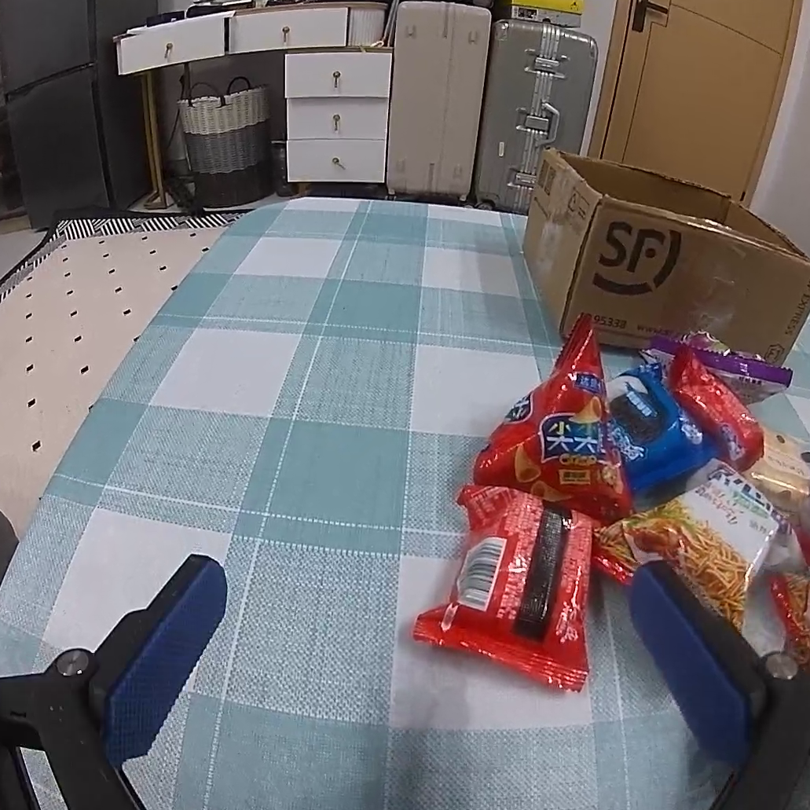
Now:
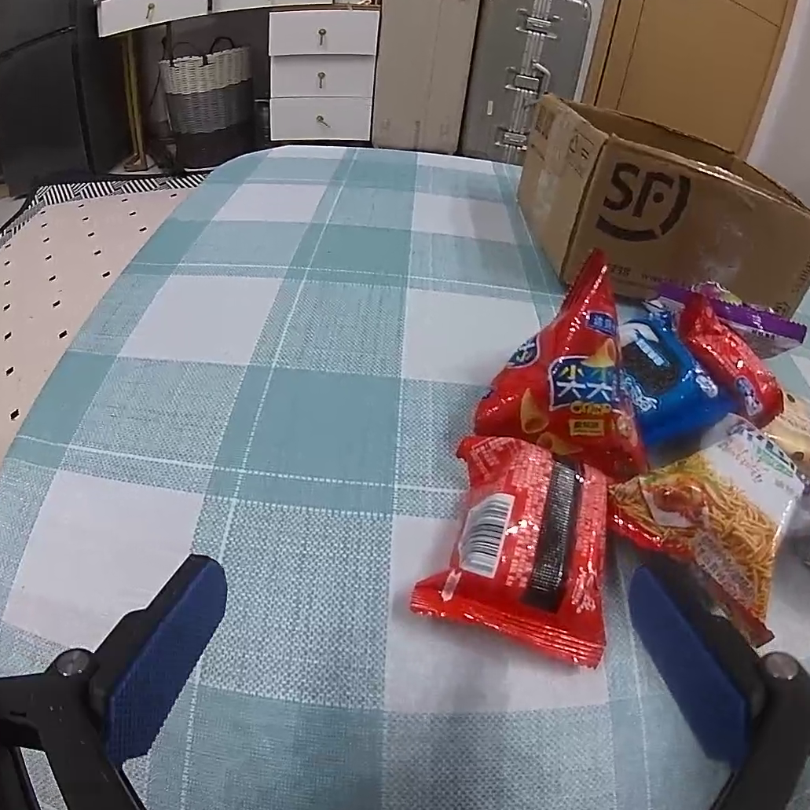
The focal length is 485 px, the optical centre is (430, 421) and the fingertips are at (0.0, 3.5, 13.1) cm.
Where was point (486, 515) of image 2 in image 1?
[481, 556]
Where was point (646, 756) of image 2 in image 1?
[626, 772]
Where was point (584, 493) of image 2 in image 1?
[570, 537]
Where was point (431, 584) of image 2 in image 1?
[432, 616]
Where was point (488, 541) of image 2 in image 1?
[482, 579]
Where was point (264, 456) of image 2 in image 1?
[286, 501]
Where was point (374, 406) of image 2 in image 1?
[385, 457]
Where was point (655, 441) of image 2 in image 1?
[642, 487]
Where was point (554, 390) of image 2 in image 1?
[544, 444]
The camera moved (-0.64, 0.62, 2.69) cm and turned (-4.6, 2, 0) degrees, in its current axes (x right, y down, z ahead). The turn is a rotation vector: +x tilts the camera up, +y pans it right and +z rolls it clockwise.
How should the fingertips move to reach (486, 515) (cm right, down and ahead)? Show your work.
In image 1: (481, 556)
Lens distortion: too large to triangulate
Estimated depth ≈ 18.4 cm
Right of the camera = (x - centre x) * depth / focal length = (486 - 430) * 18.4 / 485 = 2.1 cm
Down from the camera = (y - centre y) * depth / focal length = (515 - 421) * 18.4 / 485 = 3.6 cm
From the fingertips = (right, down, depth) - fingertips = (2.1, 3.6, 18.4) - (0.0, 3.5, 13.1) = (2.1, 0.1, 5.3) cm
Is that point where the fingertips would close? no
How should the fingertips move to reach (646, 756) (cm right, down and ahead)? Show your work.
In image 1: (626, 772)
Lens distortion: noticeable, but triangulation still works here
With the camera's turn undone = (626, 772) rotated by (4.6, -2, 0) degrees = (597, 712)
Shift in x = 597 - 646 = -49 px
Pixels from centre = 597 - 430 = 167 px
Depth = (focal length * move right - pixels from centre * move ahead) / shift = (485 * (-0.64) - 167 * 2.69) / (-49) = (-310.4 - 449.23) / (-49) = -759.63 / (-49) = 15.5 cm
Right of the camera ≈ 9.3 cm
Down from the camera ≈ 14.4 cm
From the fingertips = (right, down, depth) - fingertips = (9.3, 14.4, 15.5) - (0.0, 3.5, 13.1) = (9.3, 10.9, 2.4) cm
Is that point where the fingertips would close? no
